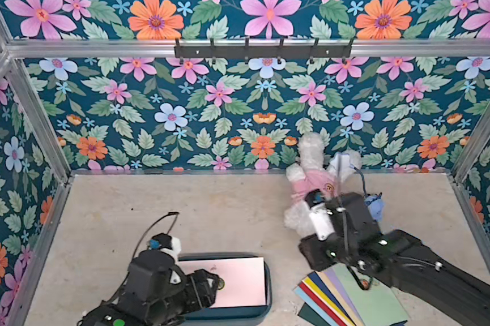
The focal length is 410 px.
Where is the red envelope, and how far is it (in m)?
(305, 288), 0.979 m
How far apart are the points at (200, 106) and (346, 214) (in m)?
0.580
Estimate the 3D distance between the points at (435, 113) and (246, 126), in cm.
50.8
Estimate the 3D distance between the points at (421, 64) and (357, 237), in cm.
57.5
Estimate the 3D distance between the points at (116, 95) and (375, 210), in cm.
71.8
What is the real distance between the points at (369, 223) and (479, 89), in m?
0.640
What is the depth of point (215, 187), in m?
1.193
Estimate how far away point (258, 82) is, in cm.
104.2
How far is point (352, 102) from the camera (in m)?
1.091
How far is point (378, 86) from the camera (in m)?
1.054
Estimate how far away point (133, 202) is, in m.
1.153
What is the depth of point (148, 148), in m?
1.198
